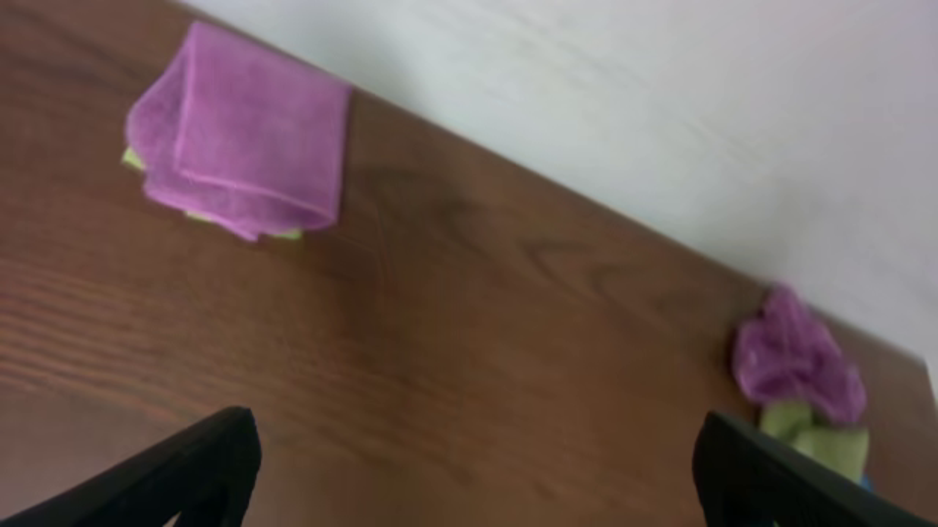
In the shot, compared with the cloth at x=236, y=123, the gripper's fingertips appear lower.
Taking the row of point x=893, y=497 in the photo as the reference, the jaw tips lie above it.
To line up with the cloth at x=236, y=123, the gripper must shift left.
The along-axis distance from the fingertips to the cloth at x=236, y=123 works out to 12.2 in.
